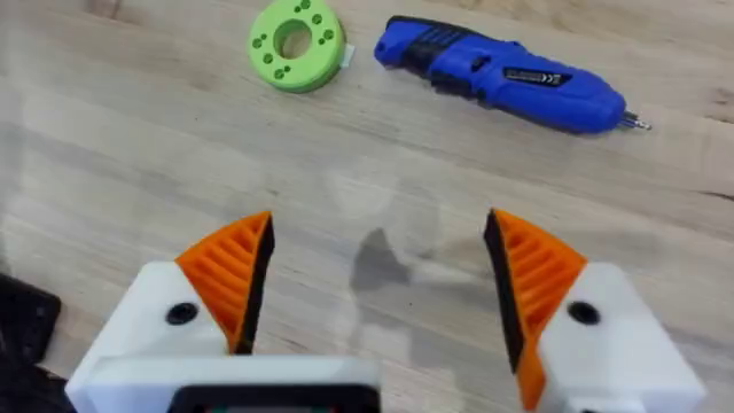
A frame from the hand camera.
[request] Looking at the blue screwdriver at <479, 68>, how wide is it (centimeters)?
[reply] 5 cm
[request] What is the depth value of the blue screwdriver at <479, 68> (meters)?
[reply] 0.34 m
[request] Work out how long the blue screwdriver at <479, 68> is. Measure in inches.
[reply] 9 in
